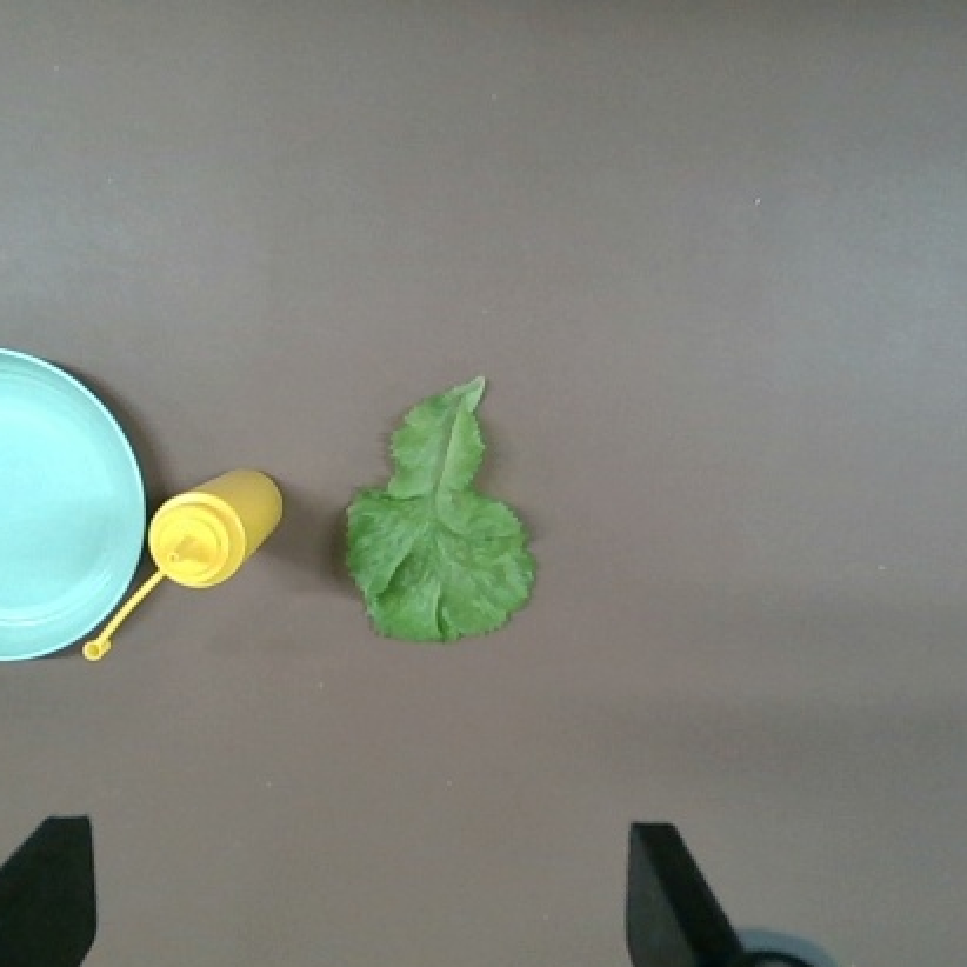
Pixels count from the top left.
**Question:** If a tracker's offset is estimated x minus true x (rightward positive), and it put the estimate on the leaf when the truth was the yellow squeeze bottle seen at 212,525, is the offset negative or positive? Format: JSON
**Answer:** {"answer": "positive"}

**Question:** If the robot turned its wrist camera as little as possible so that the yellow squeeze bottle seen at 212,525 just slipped out of view, would it turn right or left? Format: JSON
**Answer:** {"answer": "right"}

